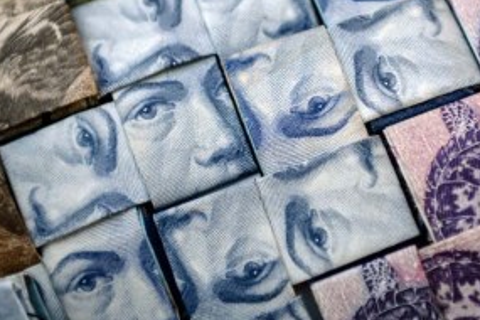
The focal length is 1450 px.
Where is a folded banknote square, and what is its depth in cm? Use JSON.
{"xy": [337, 209], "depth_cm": 21.3}
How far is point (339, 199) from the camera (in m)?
0.213
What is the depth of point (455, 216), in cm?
21.4
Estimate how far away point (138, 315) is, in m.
0.214
